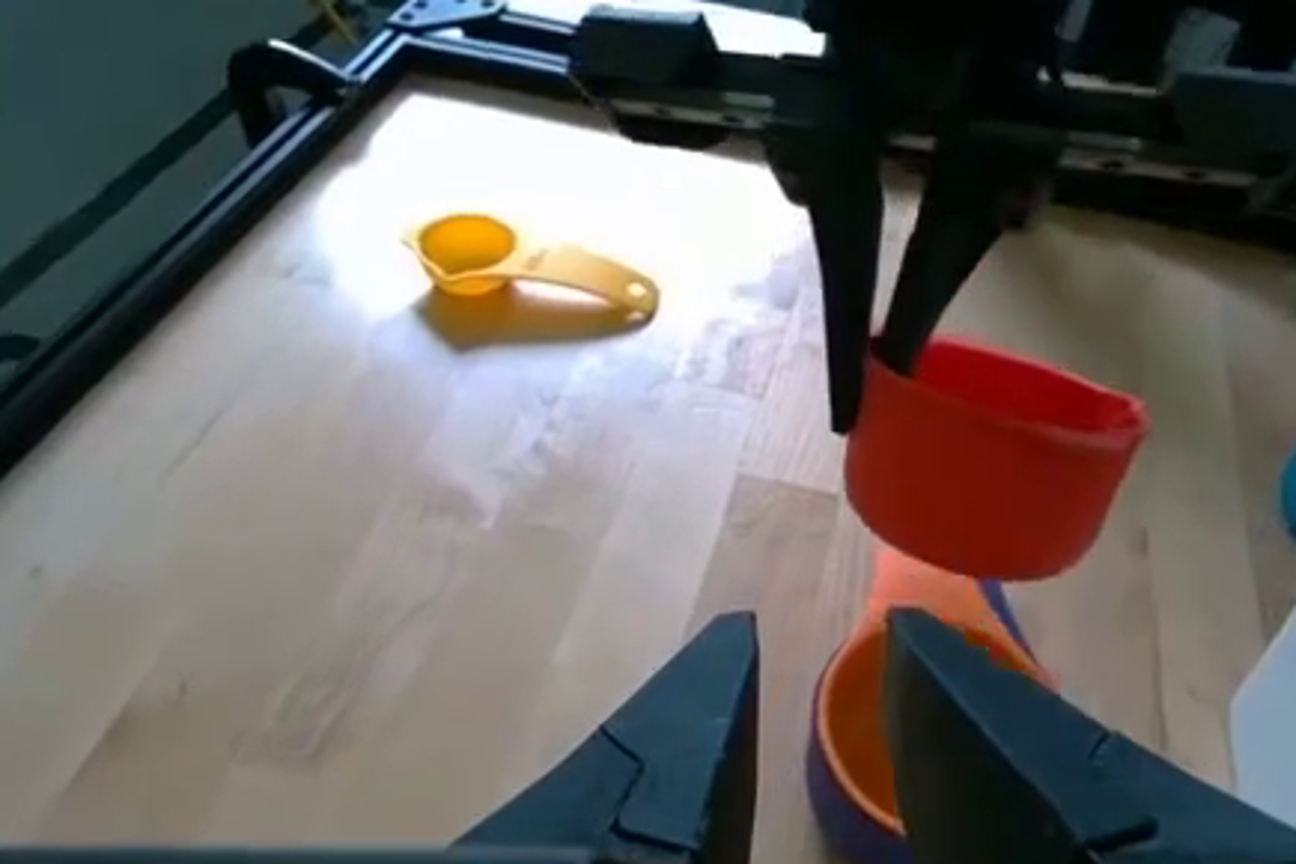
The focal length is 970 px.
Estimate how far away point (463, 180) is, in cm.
57.7
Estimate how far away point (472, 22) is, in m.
0.668
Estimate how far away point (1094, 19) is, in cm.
83.9
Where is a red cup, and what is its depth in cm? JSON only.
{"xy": [996, 442], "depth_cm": 22.9}
